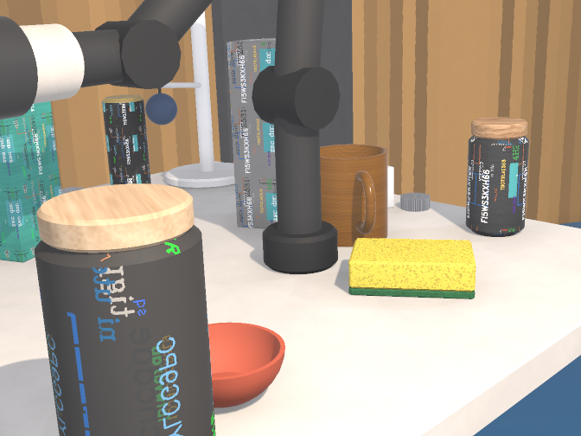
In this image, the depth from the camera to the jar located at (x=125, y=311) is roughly 32.3 cm.
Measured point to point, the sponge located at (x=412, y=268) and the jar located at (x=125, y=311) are 32.9 cm apart.
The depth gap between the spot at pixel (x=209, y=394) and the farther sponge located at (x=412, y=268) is 23.3 cm.
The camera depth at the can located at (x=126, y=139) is 93.6 cm.
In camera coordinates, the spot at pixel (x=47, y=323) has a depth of 34.0 cm.
